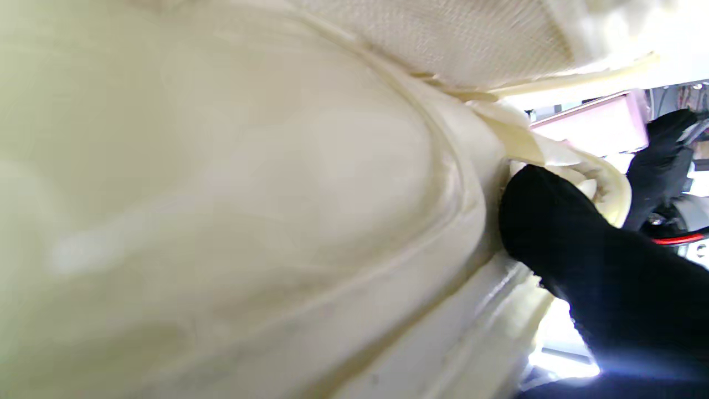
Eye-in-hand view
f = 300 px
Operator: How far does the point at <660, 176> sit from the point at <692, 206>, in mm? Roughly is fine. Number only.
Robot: 87
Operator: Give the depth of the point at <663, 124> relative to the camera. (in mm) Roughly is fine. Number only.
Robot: 178
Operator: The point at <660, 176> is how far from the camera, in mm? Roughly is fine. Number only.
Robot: 191
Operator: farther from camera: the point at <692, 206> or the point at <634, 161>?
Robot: point at <692, 206>
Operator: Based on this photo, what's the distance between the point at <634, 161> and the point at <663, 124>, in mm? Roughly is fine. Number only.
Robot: 25
